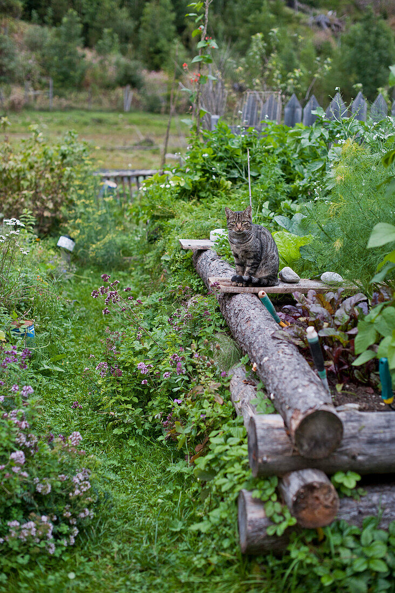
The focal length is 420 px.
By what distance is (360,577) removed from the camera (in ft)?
5.87

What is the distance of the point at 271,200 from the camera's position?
5137mm

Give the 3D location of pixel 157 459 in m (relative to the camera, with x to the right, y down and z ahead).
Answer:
(-0.26, 1.09, 2.81)

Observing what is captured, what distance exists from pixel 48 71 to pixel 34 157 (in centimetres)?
2036

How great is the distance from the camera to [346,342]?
2516mm

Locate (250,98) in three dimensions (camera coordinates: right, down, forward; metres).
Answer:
(0.97, -3.67, 7.81)

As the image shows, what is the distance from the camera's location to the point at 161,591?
1.94 meters

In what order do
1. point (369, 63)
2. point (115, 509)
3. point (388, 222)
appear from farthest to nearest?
point (369, 63) > point (388, 222) > point (115, 509)

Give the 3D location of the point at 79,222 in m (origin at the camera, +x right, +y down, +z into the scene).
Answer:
(-1.72, -1.08, 6.16)

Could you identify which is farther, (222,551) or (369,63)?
(369,63)

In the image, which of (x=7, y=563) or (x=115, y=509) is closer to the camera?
(x=7, y=563)

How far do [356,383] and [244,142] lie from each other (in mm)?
4411

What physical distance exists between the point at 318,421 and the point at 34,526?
1448 mm

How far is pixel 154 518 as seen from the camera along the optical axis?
235 centimetres

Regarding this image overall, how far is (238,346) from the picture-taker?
3043mm

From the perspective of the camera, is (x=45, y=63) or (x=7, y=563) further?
(x=45, y=63)

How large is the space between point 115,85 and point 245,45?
8619 mm

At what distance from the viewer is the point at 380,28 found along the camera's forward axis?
1691cm

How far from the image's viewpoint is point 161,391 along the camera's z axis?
122 inches

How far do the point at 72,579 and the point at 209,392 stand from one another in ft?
4.02

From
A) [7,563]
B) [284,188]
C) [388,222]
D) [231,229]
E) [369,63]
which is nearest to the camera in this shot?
[7,563]

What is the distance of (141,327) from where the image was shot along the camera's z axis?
3.65 m

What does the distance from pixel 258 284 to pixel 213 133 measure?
3.63 metres
